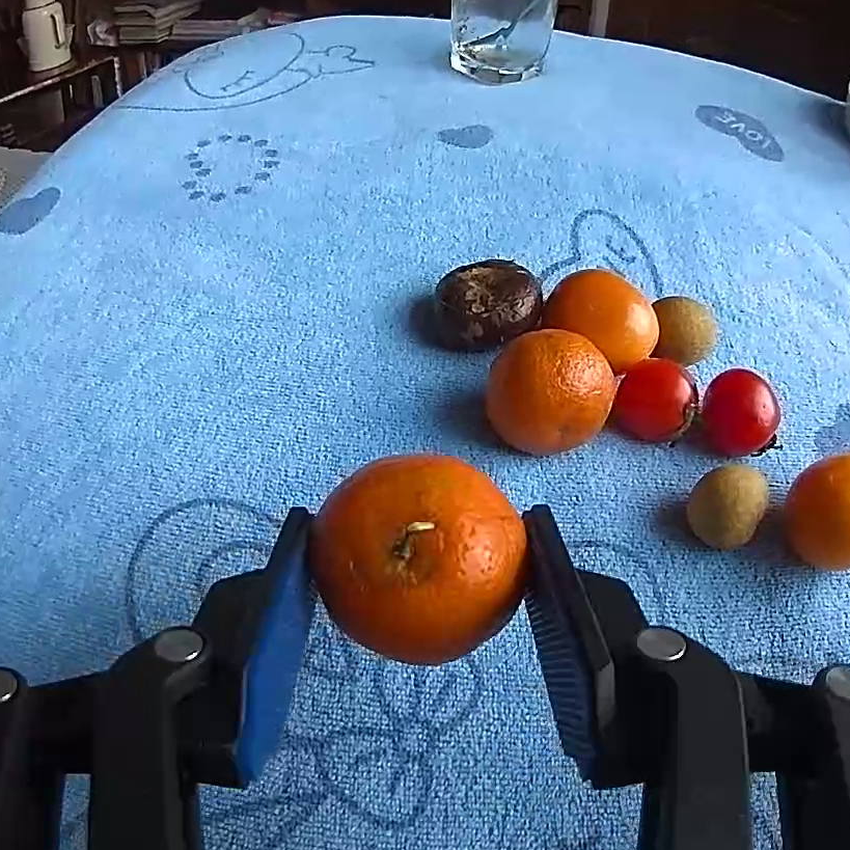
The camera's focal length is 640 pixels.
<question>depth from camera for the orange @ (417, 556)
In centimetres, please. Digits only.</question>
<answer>9.7</answer>
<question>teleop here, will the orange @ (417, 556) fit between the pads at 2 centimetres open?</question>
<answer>no</answer>
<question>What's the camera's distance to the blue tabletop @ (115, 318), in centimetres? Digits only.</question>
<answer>22.2</answer>
